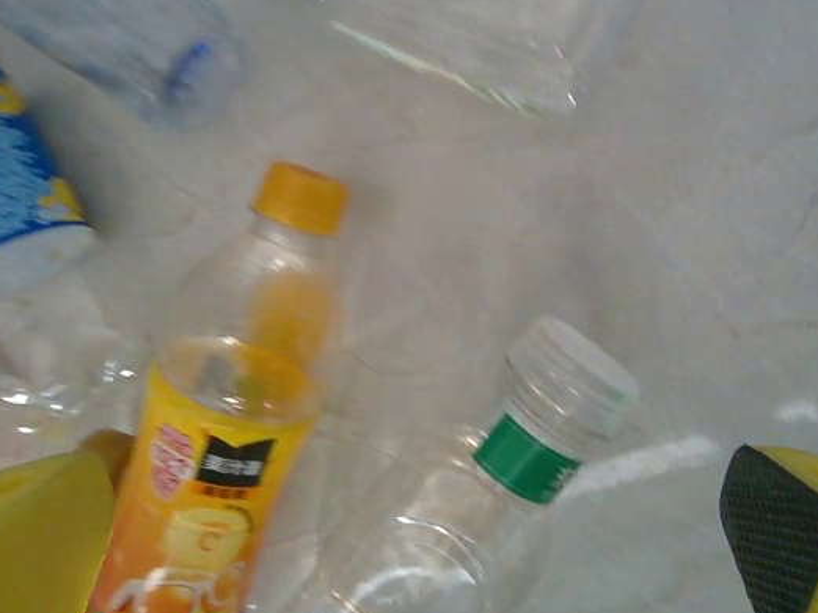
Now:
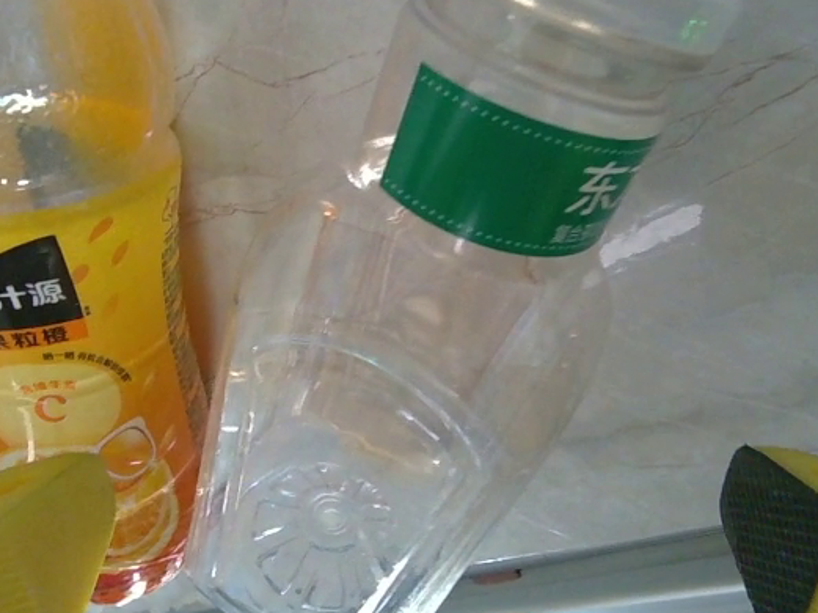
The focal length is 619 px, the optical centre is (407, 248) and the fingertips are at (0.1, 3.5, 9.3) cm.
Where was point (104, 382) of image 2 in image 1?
[241, 530]
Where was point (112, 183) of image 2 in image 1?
[304, 417]
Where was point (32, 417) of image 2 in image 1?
[194, 544]
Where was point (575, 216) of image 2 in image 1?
[550, 486]
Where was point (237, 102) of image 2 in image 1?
[354, 376]
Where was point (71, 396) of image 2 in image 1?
[222, 535]
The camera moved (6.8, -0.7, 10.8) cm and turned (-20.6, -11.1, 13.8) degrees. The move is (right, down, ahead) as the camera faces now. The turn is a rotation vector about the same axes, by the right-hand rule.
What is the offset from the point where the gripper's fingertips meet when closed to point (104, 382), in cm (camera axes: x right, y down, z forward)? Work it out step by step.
Same point in image 1: (241, 530)
Lens distortion: small
With the camera's turn undone = (241, 530) rotated by (20.6, 11.1, -13.8) degrees = (412, 302)
Parallax in x = 412 - 104 = 308 px
Pixels from centre = 412 - 407 = 5 px
Depth = (focal length × move right - pixels from centre × move ahead) / parallax = (619 × 6.8 - 5 × 10.8) / 308 = (4209.2 - 54) / 308 = 4155.2 / 308 = 13.5 cm
Right of the camera = (x - centre x) × depth / focal length = (104 - 407) × 13.5 / 619 = -6.6 cm
Down from the camera = (y - centre y) × depth / focal length = (382 - 248) × 13.5 / 619 = 2.9 cm
From the fingertips = (right, down, depth) - fingertips = (-6.6, 2.9, 13.5) - (0.1, 3.5, 9.3) = (-6.7, -0.6, 4.2) cm
If I closed now, would that point be between the fingertips? no
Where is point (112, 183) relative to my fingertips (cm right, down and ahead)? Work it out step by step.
Same point in image 1: (304, 417)
Lens distortion: small
With the camera's turn undone = (304, 417) rotated by (20.6, 11.1, -13.8) degrees = (441, 196)
Parallax in x = 441 - 112 = 329 px
Pixels from centre = 441 - 407 = 34 px
Depth = (focal length × move right - pixels from centre × move ahead) / parallax = (619 × 6.8 - 34 × 10.8) / 329 = (4209.2 - 367.2) / 329 = 3842 / 329 = 11.7 cm
Right of the camera = (x - centre x) × depth / focal length = (112 - 407) × 11.7 / 619 = -5.6 cm
Down from the camera = (y - centre y) × depth / focal length = (183 - 248) × 11.7 / 619 = -1.2 cm
From the fingertips = (right, down, depth) - fingertips = (-5.6, -1.2, 11.7) - (0.1, 3.5, 9.3) = (-5.7, -4.7, 2.4) cm
If I closed now, would that point be between the fingertips? no
